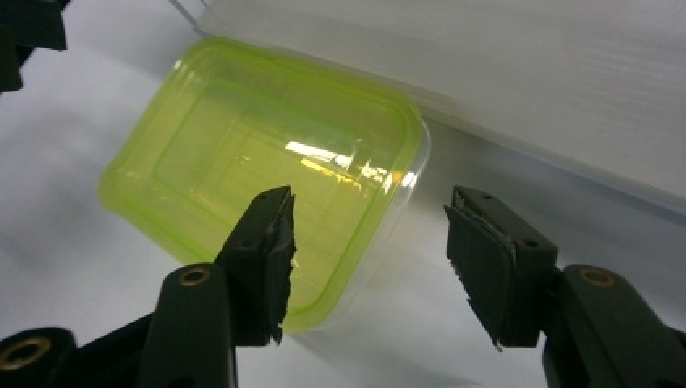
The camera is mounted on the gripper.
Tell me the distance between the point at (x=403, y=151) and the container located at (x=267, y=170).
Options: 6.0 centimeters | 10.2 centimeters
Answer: 10.2 centimeters
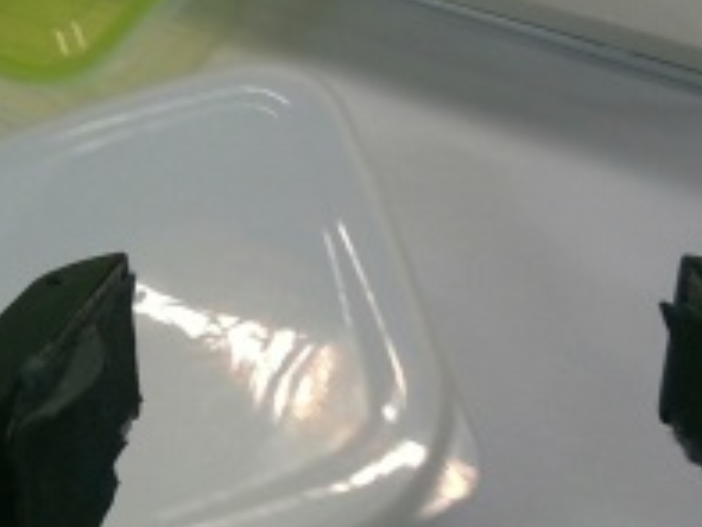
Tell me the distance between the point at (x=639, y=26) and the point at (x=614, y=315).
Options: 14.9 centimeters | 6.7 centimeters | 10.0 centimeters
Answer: 10.0 centimeters
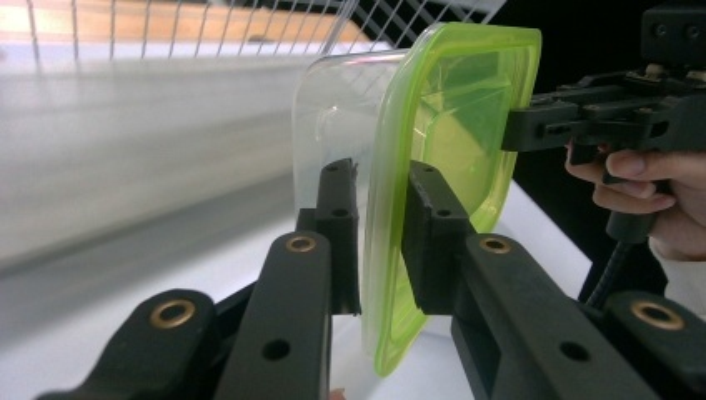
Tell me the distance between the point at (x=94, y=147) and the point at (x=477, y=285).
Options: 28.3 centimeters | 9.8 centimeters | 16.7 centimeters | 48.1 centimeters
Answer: 28.3 centimeters
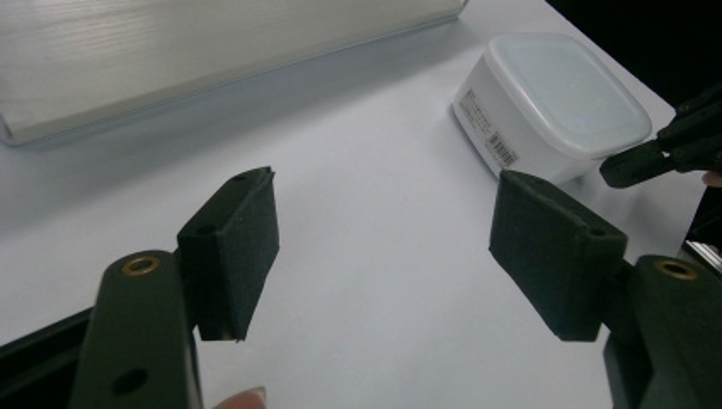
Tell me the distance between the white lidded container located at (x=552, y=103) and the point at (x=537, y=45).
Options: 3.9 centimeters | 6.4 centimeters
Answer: 6.4 centimeters
